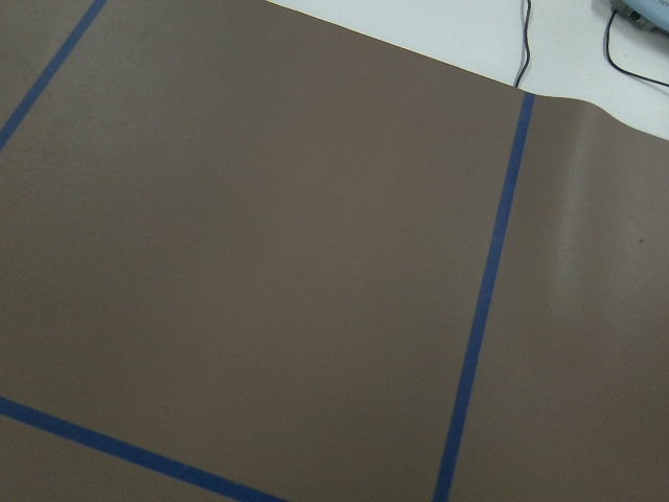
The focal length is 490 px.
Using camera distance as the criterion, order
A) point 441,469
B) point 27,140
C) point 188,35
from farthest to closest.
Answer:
point 188,35
point 27,140
point 441,469

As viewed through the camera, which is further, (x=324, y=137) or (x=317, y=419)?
(x=324, y=137)

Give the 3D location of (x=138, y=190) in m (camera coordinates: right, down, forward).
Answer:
(-0.154, -0.050, 0.382)

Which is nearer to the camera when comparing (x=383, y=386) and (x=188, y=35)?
(x=383, y=386)

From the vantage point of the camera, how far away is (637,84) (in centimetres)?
61.7

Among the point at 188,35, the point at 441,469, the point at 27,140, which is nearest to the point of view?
the point at 441,469

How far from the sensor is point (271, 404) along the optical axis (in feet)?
1.11

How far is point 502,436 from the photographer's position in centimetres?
34.7

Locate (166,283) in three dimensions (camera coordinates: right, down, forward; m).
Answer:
(-0.124, 0.022, 0.359)

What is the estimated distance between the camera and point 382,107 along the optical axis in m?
0.43

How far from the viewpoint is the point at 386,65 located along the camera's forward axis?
1.480 feet

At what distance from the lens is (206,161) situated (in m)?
0.40

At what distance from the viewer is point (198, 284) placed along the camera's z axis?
14.24 inches

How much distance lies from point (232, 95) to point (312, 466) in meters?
0.30

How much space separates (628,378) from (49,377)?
1.382 ft

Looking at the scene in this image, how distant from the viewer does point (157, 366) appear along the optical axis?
339mm

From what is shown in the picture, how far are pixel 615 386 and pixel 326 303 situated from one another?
227 mm

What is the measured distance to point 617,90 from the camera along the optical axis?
60.9 centimetres

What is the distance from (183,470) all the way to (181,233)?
6.60 inches

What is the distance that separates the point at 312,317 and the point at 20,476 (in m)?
0.21

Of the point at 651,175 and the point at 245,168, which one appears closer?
the point at 245,168

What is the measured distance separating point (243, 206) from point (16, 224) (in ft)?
0.55

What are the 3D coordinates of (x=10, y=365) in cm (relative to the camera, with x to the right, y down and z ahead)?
(-22.1, 7.6, 33.0)
